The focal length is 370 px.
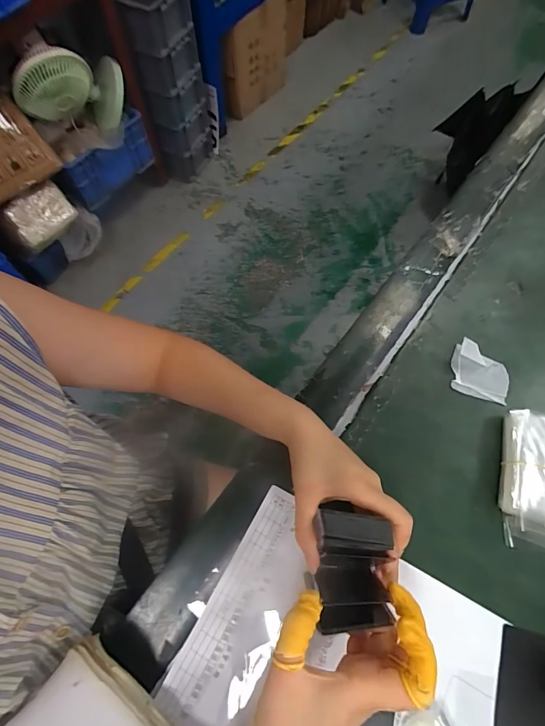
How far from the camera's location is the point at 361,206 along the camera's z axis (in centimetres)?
157.7

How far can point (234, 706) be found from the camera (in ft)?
0.968

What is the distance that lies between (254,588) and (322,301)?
3.678ft

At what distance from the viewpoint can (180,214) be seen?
1482 millimetres

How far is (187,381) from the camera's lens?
39.7 cm

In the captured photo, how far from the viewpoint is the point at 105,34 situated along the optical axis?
1081mm

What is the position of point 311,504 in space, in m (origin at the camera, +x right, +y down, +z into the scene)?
(0.032, 0.118, 0.303)

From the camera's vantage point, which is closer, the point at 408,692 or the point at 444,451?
the point at 408,692

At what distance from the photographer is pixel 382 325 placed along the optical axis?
44.5cm

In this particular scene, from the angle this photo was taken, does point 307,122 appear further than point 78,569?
Yes

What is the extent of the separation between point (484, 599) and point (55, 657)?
1.261 feet

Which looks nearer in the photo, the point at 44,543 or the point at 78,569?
the point at 44,543

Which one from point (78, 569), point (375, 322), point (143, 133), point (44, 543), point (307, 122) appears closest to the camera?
point (44, 543)

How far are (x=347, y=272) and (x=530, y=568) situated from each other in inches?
47.55

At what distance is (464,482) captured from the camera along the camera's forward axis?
0.362m

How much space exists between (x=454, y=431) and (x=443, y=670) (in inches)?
8.26

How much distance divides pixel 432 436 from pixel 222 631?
269mm

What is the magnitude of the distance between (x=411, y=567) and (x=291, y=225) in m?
1.368

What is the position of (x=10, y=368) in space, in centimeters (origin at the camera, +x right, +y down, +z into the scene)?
(-16.7, 0.4, 23.9)

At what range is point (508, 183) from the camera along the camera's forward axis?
0.529 metres

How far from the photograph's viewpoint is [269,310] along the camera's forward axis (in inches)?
52.80

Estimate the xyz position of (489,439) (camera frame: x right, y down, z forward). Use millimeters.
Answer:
(223, 79, 376)

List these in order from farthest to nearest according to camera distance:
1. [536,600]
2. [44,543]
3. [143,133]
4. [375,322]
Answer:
[143,133], [375,322], [536,600], [44,543]
